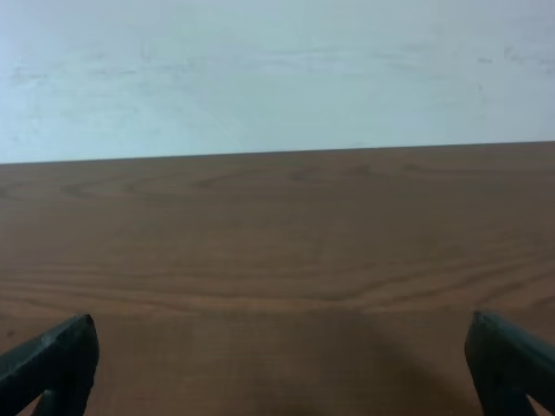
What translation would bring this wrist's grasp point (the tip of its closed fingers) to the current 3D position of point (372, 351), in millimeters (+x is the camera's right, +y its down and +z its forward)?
(72, 74, 188)

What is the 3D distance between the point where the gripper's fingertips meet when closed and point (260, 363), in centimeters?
20.2

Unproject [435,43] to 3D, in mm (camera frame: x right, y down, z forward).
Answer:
(215, -225, 506)

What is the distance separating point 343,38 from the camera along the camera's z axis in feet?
1.666

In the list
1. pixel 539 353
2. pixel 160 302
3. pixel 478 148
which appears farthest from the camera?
pixel 478 148

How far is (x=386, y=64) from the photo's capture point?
0.523 meters

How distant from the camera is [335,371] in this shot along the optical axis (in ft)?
0.886

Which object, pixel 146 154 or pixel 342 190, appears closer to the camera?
pixel 342 190

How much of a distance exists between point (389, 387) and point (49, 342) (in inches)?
9.42

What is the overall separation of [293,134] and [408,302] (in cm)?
33.8

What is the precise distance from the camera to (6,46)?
0.531 meters

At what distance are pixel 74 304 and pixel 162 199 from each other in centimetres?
19.0

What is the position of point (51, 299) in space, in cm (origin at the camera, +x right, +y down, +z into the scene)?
(-21.1, 8.6, 34.8)

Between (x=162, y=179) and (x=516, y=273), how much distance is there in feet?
1.478

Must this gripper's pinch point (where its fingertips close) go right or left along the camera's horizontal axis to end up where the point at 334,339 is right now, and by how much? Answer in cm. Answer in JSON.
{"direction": "right", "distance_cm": 4.5}

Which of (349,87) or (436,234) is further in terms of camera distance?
(349,87)

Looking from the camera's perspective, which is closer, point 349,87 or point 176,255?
point 176,255

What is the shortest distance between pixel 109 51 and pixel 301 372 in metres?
0.499

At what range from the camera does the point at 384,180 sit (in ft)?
1.677

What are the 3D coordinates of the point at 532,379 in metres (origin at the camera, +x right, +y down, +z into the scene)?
(0.049, 0.033, 0.072)

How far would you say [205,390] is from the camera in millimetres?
264

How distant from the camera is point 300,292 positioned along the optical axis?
339 mm

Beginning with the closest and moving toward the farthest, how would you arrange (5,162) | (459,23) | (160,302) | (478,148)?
(160,302) < (459,23) < (478,148) < (5,162)

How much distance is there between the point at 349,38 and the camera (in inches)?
19.98

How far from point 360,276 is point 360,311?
0.043 metres

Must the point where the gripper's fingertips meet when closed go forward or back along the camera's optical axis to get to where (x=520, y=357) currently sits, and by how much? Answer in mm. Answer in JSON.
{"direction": "back", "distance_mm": 20}

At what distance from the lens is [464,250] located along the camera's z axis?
14.86 inches
